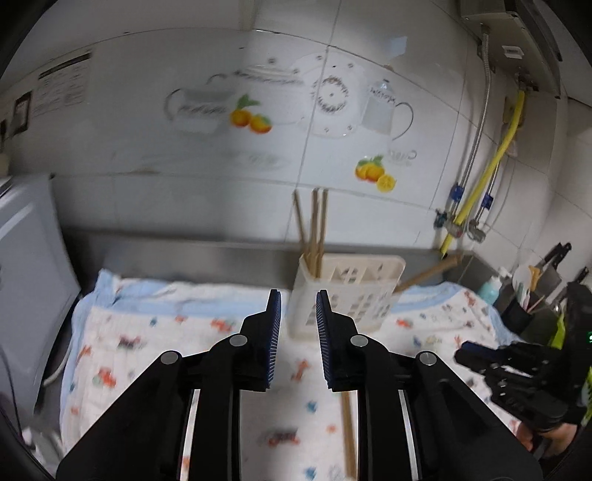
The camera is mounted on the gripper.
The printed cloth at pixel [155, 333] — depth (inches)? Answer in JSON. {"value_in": 11.7}
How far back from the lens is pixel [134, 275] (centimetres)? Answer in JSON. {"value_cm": 35.5}
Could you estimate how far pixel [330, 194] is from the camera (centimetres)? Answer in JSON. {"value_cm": 40.5}
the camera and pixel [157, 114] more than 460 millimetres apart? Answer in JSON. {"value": false}
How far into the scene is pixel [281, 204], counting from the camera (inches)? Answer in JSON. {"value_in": 15.5}
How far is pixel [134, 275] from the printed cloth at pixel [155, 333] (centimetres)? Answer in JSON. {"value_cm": 13.2}
